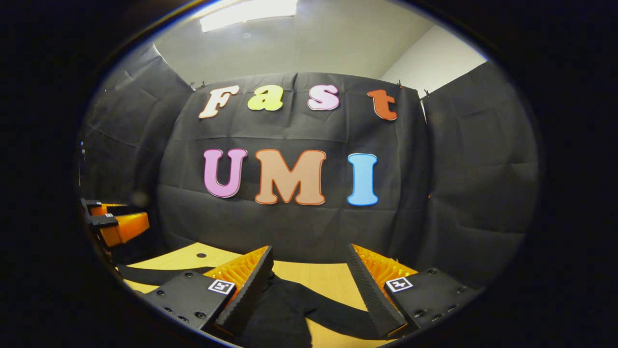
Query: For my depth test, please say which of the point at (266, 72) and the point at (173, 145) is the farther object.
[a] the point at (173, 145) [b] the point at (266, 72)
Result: [b]
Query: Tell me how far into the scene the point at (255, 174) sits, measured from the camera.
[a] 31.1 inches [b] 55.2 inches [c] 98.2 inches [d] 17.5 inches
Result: [a]
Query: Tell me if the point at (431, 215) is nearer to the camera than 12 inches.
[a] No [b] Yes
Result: [a]
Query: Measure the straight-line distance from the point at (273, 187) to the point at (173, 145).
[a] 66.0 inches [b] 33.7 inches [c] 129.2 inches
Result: [b]
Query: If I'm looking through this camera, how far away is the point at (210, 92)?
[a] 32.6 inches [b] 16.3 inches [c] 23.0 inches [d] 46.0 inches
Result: [a]
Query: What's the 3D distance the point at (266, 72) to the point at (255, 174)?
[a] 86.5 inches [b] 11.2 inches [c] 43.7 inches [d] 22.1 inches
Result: [a]
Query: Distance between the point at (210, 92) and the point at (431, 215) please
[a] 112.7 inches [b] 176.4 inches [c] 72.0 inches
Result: [c]
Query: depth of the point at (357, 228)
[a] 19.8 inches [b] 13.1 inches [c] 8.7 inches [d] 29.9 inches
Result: [d]
